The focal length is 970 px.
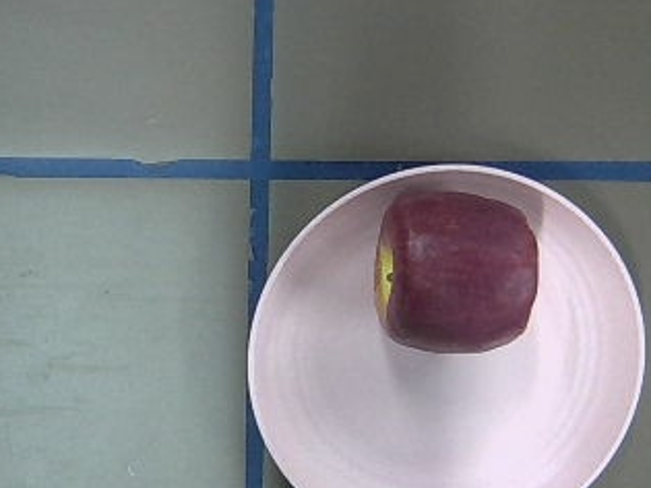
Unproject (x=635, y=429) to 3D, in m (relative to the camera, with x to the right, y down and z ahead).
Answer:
(0.165, 0.100, 0.533)

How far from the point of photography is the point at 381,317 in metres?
0.46

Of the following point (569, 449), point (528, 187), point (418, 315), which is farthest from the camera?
point (569, 449)

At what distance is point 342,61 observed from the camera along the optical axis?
0.49m

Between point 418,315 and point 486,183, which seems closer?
point 418,315

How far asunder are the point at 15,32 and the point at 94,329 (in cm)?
15.5

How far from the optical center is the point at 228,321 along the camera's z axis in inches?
19.75

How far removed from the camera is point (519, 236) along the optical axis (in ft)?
1.44

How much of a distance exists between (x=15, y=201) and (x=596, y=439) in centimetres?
32.1

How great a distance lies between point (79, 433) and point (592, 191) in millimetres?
295

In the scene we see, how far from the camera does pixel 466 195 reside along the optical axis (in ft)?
1.50

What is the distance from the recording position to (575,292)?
0.51m

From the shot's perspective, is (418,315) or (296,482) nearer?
(418,315)

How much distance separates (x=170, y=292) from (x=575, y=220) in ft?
0.67

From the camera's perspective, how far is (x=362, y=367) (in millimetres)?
508

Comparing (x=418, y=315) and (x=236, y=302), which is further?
(x=236, y=302)

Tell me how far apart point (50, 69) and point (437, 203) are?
7.90 inches

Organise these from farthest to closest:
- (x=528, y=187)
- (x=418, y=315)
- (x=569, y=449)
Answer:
(x=569, y=449), (x=528, y=187), (x=418, y=315)

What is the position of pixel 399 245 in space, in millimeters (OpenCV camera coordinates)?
(33, 1, 438)

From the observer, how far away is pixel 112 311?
494mm

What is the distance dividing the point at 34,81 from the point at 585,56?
0.28 m

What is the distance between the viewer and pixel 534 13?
1.626 ft

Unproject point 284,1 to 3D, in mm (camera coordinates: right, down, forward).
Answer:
(-21, -119, 482)
